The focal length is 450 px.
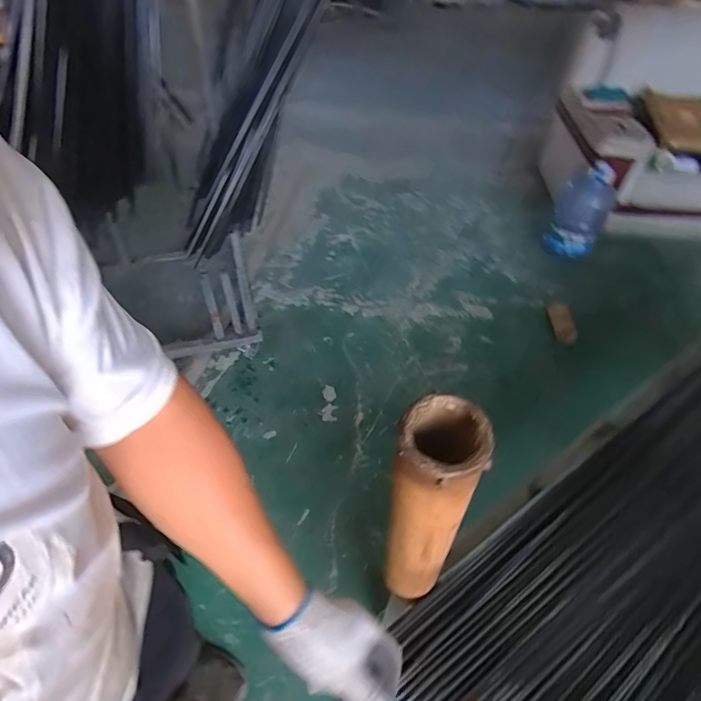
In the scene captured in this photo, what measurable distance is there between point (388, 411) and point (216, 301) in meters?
0.755

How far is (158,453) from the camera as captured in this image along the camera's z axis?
1.332 ft

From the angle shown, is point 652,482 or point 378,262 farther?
point 378,262

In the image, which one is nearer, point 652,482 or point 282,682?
point 652,482

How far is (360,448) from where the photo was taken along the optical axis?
1.571m

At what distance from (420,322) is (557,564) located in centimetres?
121.6

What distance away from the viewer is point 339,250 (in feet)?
7.590

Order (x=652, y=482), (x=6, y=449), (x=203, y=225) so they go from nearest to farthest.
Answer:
(x=6, y=449) < (x=652, y=482) < (x=203, y=225)

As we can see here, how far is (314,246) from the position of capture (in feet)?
7.837

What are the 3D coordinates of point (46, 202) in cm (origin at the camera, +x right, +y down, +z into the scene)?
(-17.1, -8.3, 25.3)

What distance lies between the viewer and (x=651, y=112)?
2.070 m

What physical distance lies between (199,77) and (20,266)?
5.621ft

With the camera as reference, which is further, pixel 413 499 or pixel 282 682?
pixel 282 682

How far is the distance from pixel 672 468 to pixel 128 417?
42.26 inches

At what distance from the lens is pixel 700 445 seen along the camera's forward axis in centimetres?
97.2

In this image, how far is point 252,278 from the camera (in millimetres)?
2238

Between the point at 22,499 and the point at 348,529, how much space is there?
1.292 meters

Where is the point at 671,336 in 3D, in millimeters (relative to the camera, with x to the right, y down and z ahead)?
(1283, -56, 1796)

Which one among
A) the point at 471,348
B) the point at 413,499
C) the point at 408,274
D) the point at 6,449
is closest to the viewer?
the point at 6,449

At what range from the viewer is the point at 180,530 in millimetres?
422

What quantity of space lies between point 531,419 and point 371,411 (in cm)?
60.4

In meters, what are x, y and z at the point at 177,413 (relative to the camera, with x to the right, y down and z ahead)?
(-0.158, 0.057, 0.408)

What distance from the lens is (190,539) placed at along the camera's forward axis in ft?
1.388
